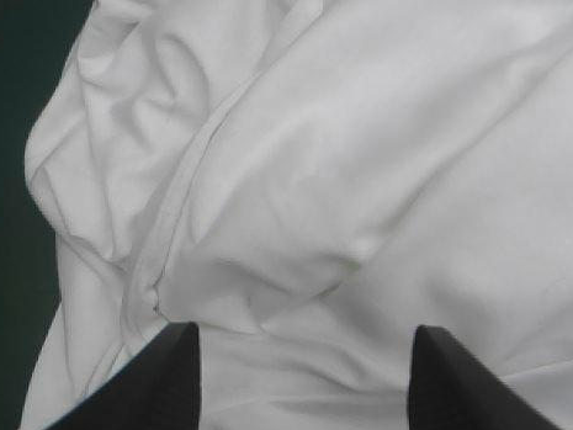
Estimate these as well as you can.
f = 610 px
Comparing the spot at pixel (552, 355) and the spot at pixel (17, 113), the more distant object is the spot at pixel (17, 113).
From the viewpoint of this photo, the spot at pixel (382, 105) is 239 mm away.
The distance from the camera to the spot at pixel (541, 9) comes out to 235 mm.
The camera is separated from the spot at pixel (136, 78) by 279 mm.
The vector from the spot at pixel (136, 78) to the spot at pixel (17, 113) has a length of 61 mm.
